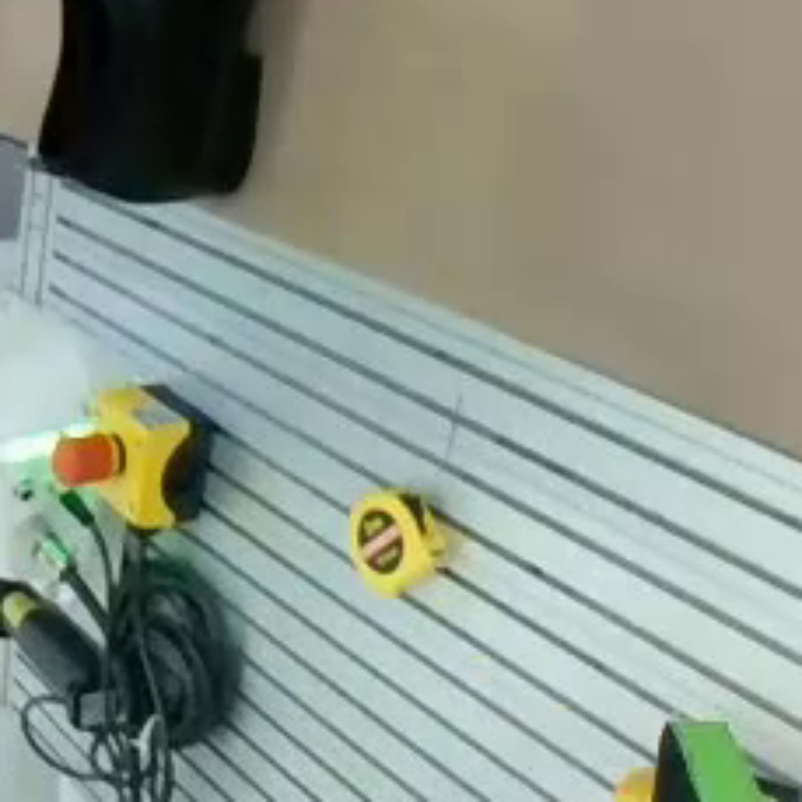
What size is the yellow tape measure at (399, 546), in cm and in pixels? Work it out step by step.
True size ~ 5.7 cm
Endpoints: (369, 498), (419, 579)
Size in pixels = sqrt((419 - 369)**2 + (579 - 498)**2) = 95 px
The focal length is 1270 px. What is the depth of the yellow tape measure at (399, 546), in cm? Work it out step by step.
Depth = focal length * true size / size in pixels = 1270 * 5.7 / 95 = 76.2 cm
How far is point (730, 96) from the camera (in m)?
0.408
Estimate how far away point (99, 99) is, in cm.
56.2
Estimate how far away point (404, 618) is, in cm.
76.7
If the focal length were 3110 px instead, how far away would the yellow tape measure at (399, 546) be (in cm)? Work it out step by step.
Depth = focal length * true size / size in pixels = 3110 * 5.7 / 95 = 186.6 cm
